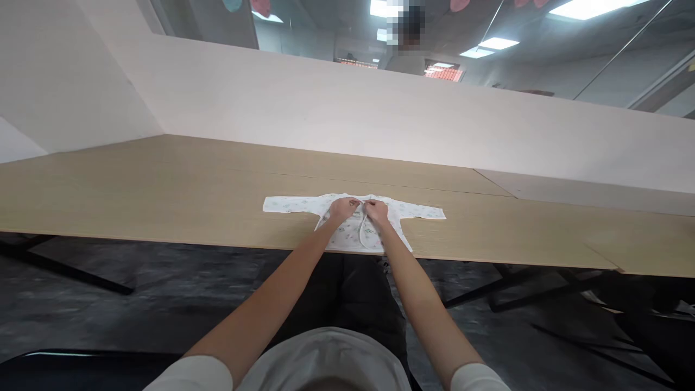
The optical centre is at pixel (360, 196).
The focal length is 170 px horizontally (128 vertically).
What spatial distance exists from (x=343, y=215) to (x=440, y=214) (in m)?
0.340

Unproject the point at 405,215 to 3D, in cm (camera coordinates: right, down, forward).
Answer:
(14.2, 8.0, 53.8)

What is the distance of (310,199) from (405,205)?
0.327 meters

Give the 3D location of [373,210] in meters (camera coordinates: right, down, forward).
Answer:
(0.034, 0.052, 0.465)

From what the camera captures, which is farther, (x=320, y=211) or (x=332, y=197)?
(x=332, y=197)

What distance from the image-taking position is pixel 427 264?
125.5 centimetres

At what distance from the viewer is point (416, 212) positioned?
567 millimetres

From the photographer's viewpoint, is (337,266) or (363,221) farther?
(337,266)

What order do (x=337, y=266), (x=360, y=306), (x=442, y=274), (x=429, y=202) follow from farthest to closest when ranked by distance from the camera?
(x=442, y=274) > (x=429, y=202) > (x=337, y=266) > (x=360, y=306)

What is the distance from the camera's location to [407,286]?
309mm

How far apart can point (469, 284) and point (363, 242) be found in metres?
1.268

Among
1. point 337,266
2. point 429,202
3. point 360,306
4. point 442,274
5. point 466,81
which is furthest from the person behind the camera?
point 466,81

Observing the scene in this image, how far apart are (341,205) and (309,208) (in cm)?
10.7

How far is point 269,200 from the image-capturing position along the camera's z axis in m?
0.510

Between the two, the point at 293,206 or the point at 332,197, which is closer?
the point at 293,206

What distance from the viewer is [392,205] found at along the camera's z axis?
577mm

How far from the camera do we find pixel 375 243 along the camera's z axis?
1.395ft

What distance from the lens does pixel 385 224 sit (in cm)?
43.0

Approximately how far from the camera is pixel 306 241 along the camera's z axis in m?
0.334

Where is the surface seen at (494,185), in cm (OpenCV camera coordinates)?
(75.8, -8.1, 95.5)

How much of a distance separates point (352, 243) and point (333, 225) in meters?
0.074

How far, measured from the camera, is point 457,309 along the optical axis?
3.360ft

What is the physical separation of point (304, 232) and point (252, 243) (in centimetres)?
11.7
